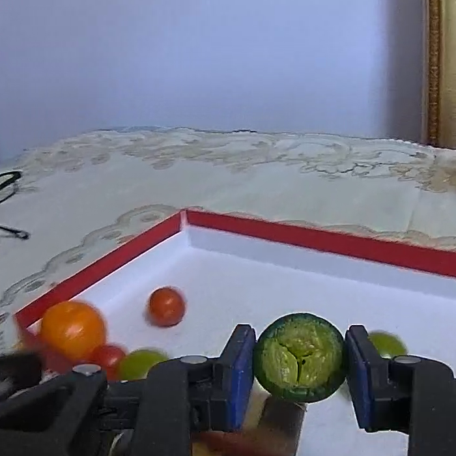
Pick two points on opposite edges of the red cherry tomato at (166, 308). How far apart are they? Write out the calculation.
True span: about 2.7 cm
Endpoints: (166, 286), (166, 326)
Span in the image = 326 - 286 = 40 px
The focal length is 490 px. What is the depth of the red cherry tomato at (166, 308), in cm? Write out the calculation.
Depth = focal length * true span / span in the image = 490 * 2.7 / 40 = 33.1 cm
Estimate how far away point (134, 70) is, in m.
1.097
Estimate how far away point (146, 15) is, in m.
1.038
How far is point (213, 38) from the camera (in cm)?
103.2
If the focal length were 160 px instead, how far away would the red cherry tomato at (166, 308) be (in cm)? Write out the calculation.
Depth = focal length * true span / span in the image = 160 * 2.7 / 40 = 10.8 cm
